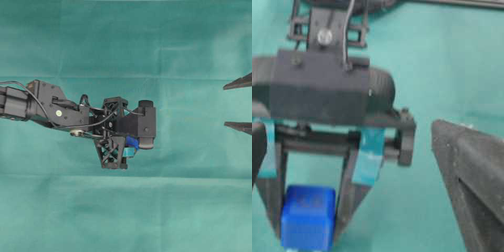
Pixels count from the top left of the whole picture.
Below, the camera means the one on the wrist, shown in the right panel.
Question: Is the breadth of the block seen at x=308, y=216 smaller than 20 millimeters? Return a boolean.
Answer: false

Question: What distance separates the block seen at x=308, y=216 from the camera? Give it in millimetres. No need to be exact.
Answer: 355 millimeters

